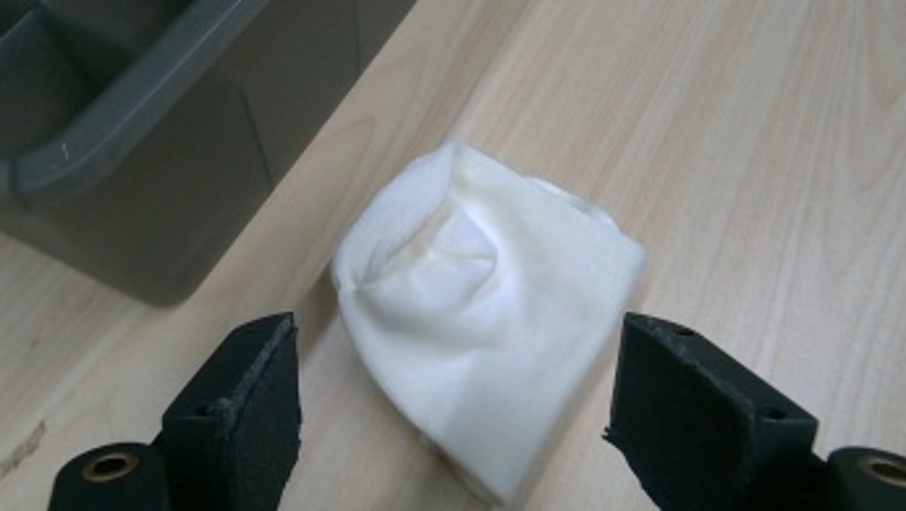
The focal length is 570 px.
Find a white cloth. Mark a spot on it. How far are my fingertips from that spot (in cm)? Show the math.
Where the fingertips would meet: at (456, 352), depth ≈ 11.4 cm
White cloth: at (488, 268), depth ≈ 16.1 cm
Forward = object depth - fingertip depth = 16.1 - 11.4 = 4.7 cm
Right of the fingertips ≈ 1.3 cm
Down from the fingertips ≈ -2.1 cm
Total distance = sqrt(forward^2 + right^2 + down^2) = sqrt(4.7^2 + 1.3^2 + (-2.1)^2) = 5.3 cm
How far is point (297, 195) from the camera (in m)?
0.200
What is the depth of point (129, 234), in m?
0.147
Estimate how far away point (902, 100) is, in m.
0.212
